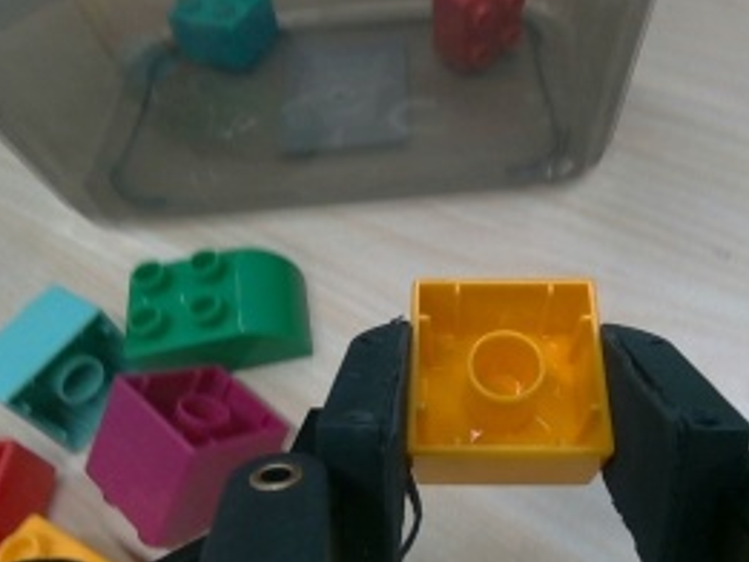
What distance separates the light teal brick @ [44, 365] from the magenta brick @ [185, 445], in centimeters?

Just about 4.8 centimeters.

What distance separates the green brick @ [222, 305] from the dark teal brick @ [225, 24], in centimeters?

Just about 7.2 centimeters.

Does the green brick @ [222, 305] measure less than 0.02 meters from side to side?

No.

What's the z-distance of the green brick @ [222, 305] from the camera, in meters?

Looks like 0.172 meters.

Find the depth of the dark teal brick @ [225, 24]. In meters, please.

0.156 meters from the camera.

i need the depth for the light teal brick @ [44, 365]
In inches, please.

The depth is 6.1 inches.

